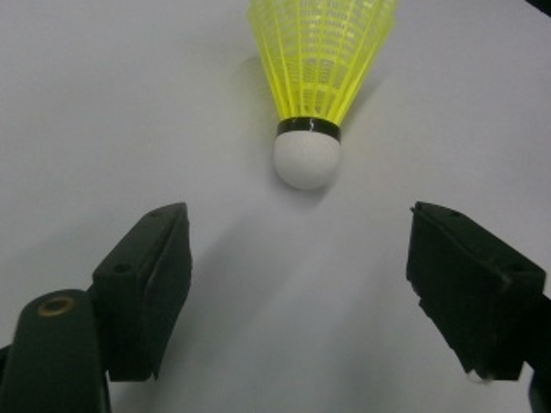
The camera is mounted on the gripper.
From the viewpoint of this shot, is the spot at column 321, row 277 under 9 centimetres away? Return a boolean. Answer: False
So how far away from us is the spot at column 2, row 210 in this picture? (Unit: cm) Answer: Roughly 12.1 centimetres.
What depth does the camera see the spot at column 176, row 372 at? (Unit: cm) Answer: Roughly 11.4 centimetres.
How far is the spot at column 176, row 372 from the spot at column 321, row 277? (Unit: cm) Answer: Roughly 6.1 centimetres.
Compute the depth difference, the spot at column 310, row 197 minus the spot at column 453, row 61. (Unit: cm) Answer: Roughly -7.5 centimetres.
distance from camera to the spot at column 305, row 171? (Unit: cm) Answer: Roughly 14.2 centimetres.
